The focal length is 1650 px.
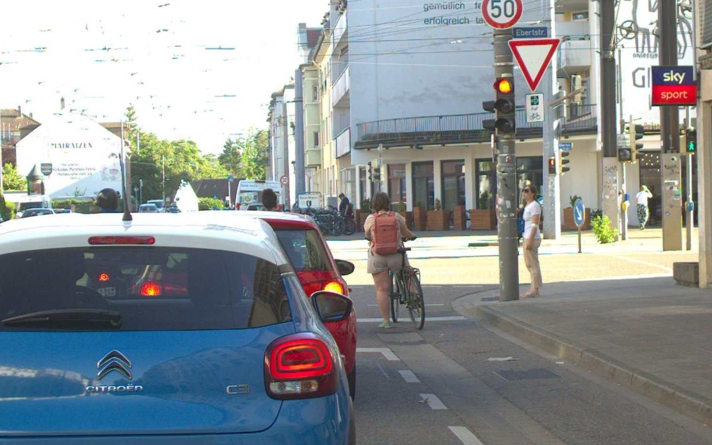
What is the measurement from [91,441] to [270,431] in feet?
1.99

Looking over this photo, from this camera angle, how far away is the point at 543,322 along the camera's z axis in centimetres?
1880

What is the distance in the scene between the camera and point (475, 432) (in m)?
11.1

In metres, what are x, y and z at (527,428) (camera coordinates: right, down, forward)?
(1.20, 1.43, 11.52)

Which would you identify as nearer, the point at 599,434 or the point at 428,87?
the point at 599,434

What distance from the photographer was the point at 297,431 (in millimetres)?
5687

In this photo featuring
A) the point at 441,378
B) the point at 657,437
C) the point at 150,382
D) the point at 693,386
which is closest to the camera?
the point at 150,382

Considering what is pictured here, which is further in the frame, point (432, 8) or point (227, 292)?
point (432, 8)

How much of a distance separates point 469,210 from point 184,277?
6137 centimetres

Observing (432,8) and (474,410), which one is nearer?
(474,410)

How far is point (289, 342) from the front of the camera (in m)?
5.80

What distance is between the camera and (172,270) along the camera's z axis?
5865 millimetres

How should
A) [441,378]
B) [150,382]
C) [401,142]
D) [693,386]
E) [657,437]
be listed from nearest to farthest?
[150,382] < [657,437] < [693,386] < [441,378] < [401,142]

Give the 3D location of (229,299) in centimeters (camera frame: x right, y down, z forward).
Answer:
(-44, 27, 573)

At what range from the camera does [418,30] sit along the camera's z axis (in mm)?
73874

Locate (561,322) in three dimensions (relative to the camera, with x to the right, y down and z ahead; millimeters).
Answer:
(2328, 1130, 18679)

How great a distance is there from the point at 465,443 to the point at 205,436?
17.1ft

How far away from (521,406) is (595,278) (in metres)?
17.0

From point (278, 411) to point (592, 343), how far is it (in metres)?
10.7

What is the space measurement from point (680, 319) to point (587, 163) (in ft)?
164

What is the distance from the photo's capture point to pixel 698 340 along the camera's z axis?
15.8m

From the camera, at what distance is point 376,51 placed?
7403 cm

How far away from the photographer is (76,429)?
553 centimetres
